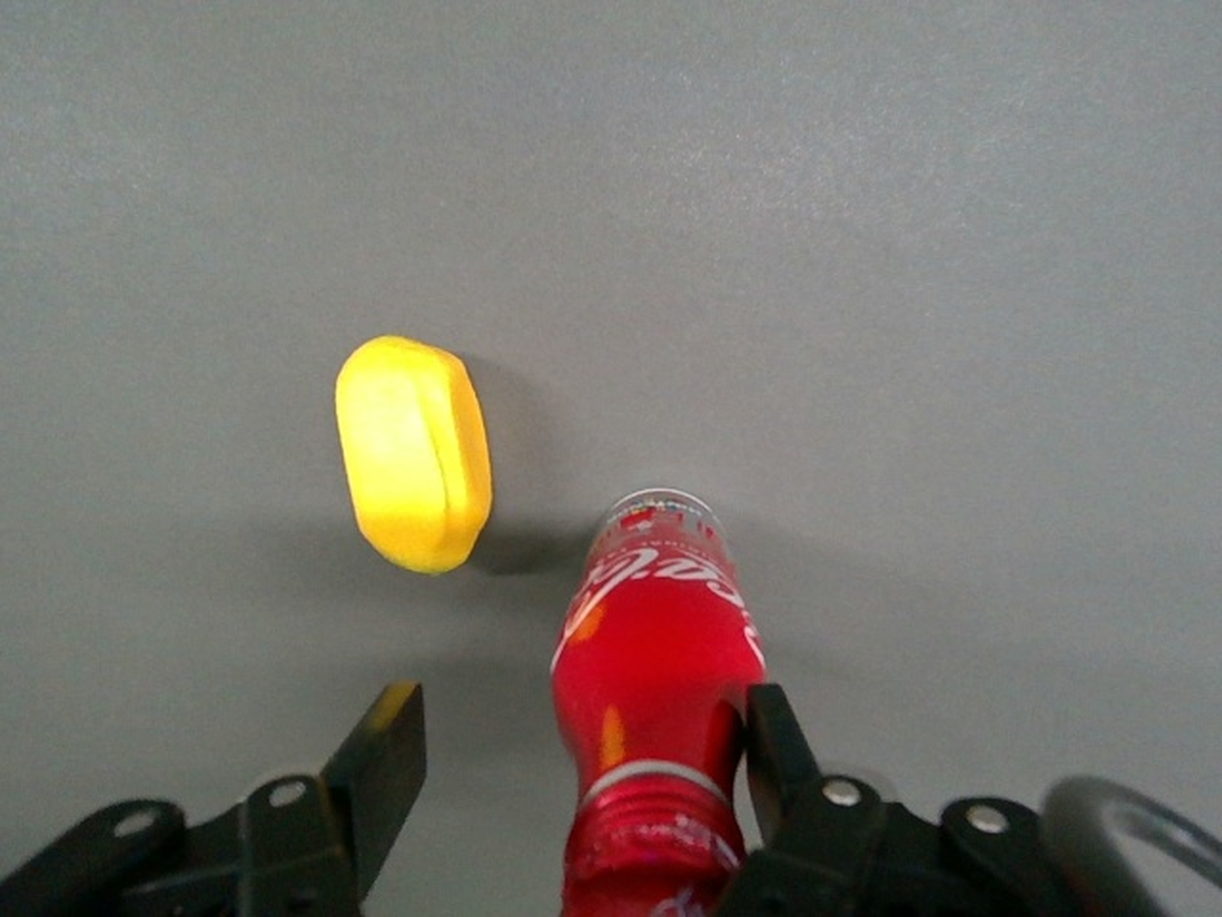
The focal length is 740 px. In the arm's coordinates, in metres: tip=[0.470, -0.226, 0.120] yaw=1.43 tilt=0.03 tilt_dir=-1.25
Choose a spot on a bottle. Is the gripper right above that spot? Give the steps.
Bottle: pixel (652, 671)
Spot straight below the gripper: (573, 712)
Gap right in the image ≈ 0.016 m
Gap up in the image ≈ 0.015 m
Image right, in the arm's axes = (cos(yaw), sin(yaw)) = (cos(1.43), sin(1.43)) = (0.140, 0.990)
Image up, in the arm's axes = (-sin(yaw), cos(yaw)) = (-0.990, 0.140)
Move = gap right · image right + gap up · image up = 0.016 · (0.140, 0.990) + 0.015 · (-0.990, 0.140) = (-0.013, 0.018) m
Target = tip + move = (0.470, -0.226) + (-0.013, 0.018) = (0.457, -0.208) m
Length of the move = √((-0.013)² + 0.018²) = 0.022 m
Lined up (within 0.02 m)? 0.022 ≥ 0.02, so no
